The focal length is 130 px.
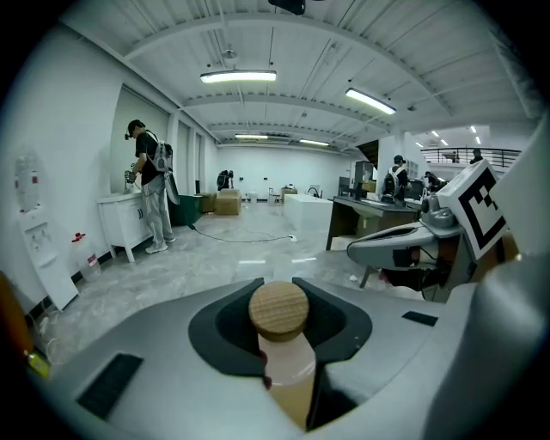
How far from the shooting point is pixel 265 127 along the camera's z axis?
158.59 inches

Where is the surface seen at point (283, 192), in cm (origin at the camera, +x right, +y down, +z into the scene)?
(28.6, -110.9, 555.7)

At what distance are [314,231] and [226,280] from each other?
74.68 inches

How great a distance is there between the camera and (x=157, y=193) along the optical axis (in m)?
1.342

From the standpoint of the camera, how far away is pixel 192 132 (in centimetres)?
315.4

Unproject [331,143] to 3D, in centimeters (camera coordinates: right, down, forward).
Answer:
(240.6, -328.2, 499.3)

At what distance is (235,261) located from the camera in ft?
4.686

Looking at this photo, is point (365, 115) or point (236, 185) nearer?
point (365, 115)

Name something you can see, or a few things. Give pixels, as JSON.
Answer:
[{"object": "round wooden lid", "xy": [279, 308]}, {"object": "person", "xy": [151, 186]}, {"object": "small pale jar", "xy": [288, 371]}]

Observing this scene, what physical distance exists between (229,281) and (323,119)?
15.488 ft

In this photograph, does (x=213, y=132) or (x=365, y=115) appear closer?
(x=365, y=115)

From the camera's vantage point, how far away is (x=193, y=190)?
3.629 meters

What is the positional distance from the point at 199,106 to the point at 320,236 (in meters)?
4.053

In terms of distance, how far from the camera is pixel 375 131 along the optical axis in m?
3.322

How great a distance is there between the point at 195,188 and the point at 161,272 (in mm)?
3435

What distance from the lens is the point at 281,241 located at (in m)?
2.012

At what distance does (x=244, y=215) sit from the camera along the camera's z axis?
355.7 cm

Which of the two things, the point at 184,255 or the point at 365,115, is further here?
the point at 365,115
